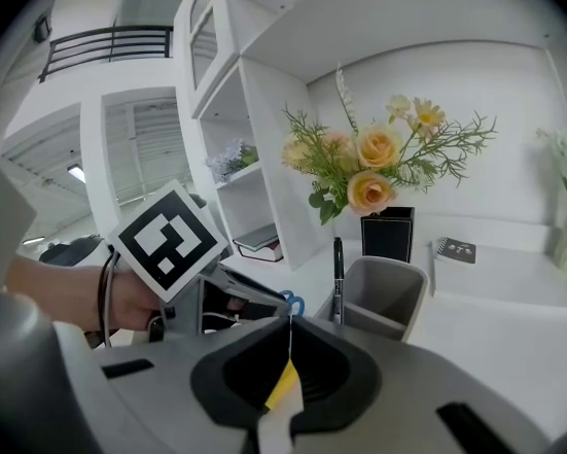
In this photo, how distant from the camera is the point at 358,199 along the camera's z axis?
131 mm

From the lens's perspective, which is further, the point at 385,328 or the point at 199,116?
the point at 199,116

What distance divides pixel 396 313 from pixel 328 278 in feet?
0.519

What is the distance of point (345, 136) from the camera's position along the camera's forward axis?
0.175 metres

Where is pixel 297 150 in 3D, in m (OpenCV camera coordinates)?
(0.015, -0.083, 0.162)

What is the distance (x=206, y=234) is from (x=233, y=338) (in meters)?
0.071

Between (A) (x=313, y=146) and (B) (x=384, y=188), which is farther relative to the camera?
(A) (x=313, y=146)

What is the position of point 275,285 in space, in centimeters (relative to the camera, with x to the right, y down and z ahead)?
(-1.9, 12.7, 32.3)

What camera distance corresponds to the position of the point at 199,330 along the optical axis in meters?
0.099

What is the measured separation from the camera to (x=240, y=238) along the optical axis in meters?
0.487

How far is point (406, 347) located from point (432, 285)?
24.7 centimetres

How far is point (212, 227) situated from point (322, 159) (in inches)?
5.68

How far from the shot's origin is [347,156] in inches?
6.55

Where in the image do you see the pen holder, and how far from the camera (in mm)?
(391, 291), 160 mm

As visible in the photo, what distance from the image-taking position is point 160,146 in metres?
2.682

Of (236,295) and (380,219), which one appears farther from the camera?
(380,219)

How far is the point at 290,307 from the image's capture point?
6.93 inches

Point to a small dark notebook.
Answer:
(460, 249)

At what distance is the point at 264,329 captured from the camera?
80 millimetres
